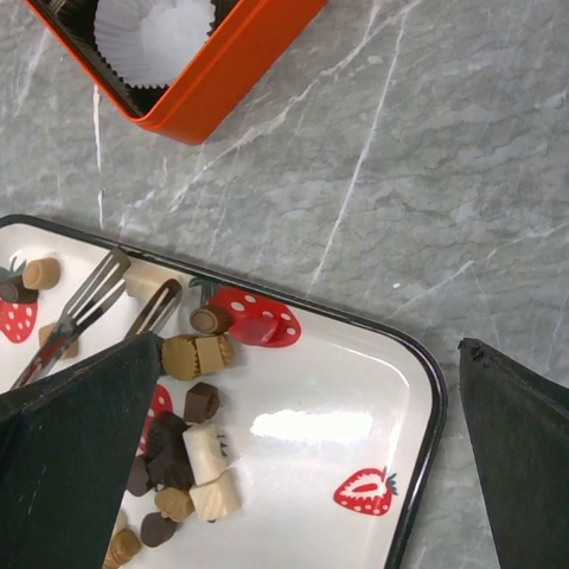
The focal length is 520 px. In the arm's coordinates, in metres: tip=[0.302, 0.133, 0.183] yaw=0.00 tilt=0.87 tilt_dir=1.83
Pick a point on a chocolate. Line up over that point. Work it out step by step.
Chocolate: at (204, 396)
Spot straight below the gripper: (398, 301)
Offset right in the picture ≈ -0.121 m
Offset up in the picture ≈ -0.063 m
Picture right, in the arm's axes = (cos(yaw), sin(yaw)) = (cos(0.00), sin(0.00)) = (1.000, 0.000)
Picture up, in the arm's axes = (-sin(yaw), cos(yaw)) = (0.000, 1.000)
Move = offset right × picture right + offset up × picture up = -0.121 × (1.000, 0.000) + (-0.063) × (0.000, 1.000) = (-0.121, -0.063) m
New position = tip + move = (0.302, 0.133) + (-0.121, -0.063) = (0.181, 0.070) m
Length of the move = √((-0.121)² + (-0.063)²) = 0.136 m
Lined up to begin with (within 0.02 m)? 0.136 ≥ 0.02, so no
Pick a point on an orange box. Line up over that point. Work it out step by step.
Orange box: at (179, 112)
Spot straight below the gripper: (398, 301)
Offset right in the picture ≈ -0.119 m
Offset up in the picture ≈ 0.110 m
Picture right, in the arm's axes = (cos(yaw), sin(yaw)) = (cos(0.00), sin(0.00)) = (1.000, 0.000)
Picture up, in the arm's axes = (-sin(yaw), cos(yaw)) = (0.000, 1.000)
Move = offset right × picture right + offset up × picture up = -0.119 × (1.000, 0.000) + 0.110 × (0.000, 1.000) = (-0.119, 0.110) m
New position = tip + move = (0.302, 0.133) + (-0.119, 0.110) = (0.183, 0.243) m
Length of the move = √((-0.119)² + 0.110²) = 0.162 m
Lined up to begin with (within 0.02 m)? 0.162 ≥ 0.02, so no
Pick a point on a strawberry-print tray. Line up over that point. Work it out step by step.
Strawberry-print tray: at (333, 400)
Spot straight below the gripper: (398, 301)
Offset right in the picture ≈ -0.040 m
Offset up in the picture ≈ -0.064 m
Picture right, in the arm's axes = (cos(yaw), sin(yaw)) = (cos(0.00), sin(0.00)) = (1.000, 0.000)
Picture up, in the arm's axes = (-sin(yaw), cos(yaw)) = (0.000, 1.000)
Move = offset right × picture right + offset up × picture up = -0.040 × (1.000, 0.000) + (-0.064) × (0.000, 1.000) = (-0.040, -0.064) m
New position = tip + move = (0.302, 0.133) + (-0.040, -0.064) = (0.262, 0.069) m
Length of the move = √((-0.040)² + (-0.064)²) = 0.075 m
Lined up to begin with (within 0.02 m)? 0.075 ≥ 0.02, so no
